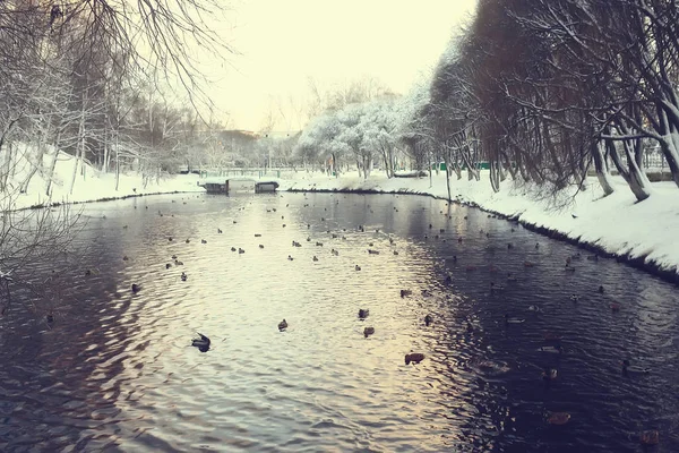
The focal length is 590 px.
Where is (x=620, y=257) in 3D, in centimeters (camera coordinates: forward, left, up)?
(2359, -1122, -124)

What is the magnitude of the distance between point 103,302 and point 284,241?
14447mm

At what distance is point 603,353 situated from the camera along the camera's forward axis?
1255cm

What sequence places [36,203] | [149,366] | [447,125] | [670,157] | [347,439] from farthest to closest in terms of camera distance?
1. [447,125]
2. [36,203]
3. [670,157]
4. [149,366]
5. [347,439]

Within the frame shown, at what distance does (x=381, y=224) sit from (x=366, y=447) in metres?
31.1

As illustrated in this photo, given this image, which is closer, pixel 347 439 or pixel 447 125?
pixel 347 439

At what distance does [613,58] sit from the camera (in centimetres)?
2144

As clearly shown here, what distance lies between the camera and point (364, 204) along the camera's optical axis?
196 ft

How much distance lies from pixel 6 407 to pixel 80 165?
73981 millimetres

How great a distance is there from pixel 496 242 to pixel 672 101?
10323 mm

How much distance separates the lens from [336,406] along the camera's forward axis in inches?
394

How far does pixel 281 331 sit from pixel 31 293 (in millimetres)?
8780

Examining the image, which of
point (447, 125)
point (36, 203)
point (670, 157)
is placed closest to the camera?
point (670, 157)

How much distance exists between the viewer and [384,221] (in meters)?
41.6

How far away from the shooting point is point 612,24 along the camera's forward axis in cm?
2317

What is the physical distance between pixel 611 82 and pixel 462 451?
17.6m

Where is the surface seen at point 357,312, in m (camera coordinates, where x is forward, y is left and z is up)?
(16.25, -0.48, -2.35)

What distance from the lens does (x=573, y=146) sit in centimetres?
2764

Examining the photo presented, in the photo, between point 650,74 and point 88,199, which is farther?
point 88,199

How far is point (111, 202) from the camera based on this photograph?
65.9 meters

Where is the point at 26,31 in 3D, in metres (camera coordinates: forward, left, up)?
(8.48, 4.49, 2.80)

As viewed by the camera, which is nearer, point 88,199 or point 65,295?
point 65,295

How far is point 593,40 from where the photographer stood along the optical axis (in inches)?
842
